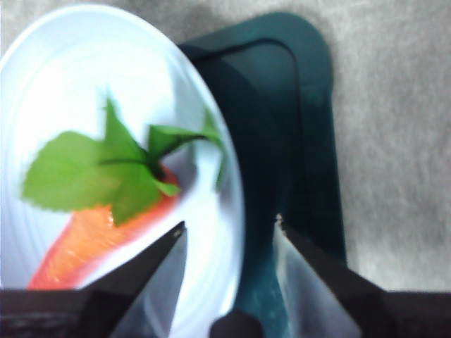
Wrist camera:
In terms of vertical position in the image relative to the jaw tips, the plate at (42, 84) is further up.
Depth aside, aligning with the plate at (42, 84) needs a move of 4in left and 2in up.
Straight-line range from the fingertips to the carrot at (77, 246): 3in.
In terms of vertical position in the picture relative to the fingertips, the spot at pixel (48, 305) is further down.
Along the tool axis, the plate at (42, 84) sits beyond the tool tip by 4in.
